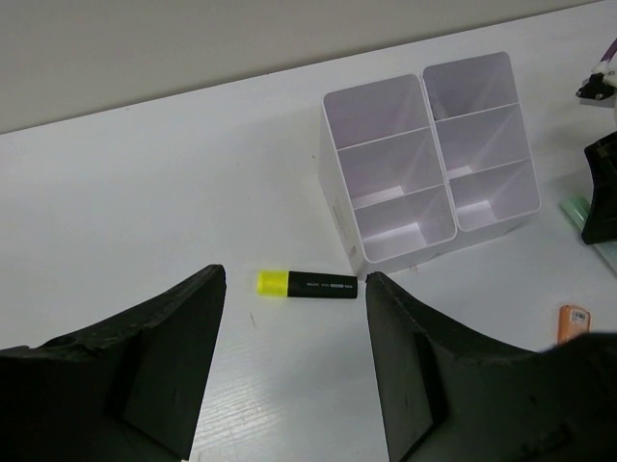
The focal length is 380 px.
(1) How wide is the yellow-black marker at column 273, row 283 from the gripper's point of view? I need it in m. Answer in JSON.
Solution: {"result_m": 0.025}
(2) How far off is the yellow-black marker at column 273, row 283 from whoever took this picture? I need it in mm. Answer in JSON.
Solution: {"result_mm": 391}
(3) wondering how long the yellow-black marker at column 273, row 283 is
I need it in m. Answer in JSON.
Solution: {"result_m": 0.103}
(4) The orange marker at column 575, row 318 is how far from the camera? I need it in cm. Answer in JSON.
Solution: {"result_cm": 38.8}
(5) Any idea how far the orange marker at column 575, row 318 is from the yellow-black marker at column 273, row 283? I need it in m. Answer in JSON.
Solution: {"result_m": 0.314}
